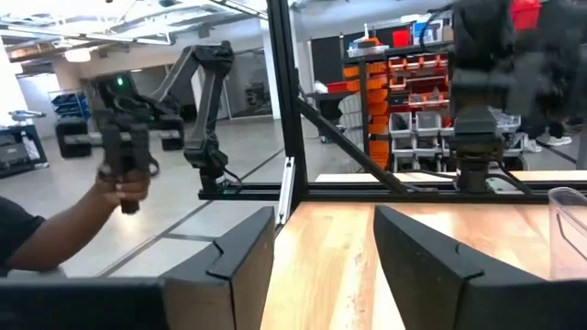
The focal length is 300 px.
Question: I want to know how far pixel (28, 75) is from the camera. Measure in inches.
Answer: It's 185.2 in away.

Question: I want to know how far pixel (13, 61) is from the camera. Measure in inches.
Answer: It's 182.1 in away.

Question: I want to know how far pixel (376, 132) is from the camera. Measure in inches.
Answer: It's 100.9 in away.

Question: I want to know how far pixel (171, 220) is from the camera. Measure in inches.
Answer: It's 106.7 in away.

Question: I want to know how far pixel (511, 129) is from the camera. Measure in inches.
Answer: It's 74.3 in away.

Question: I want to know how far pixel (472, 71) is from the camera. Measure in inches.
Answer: It's 15.5 in away.

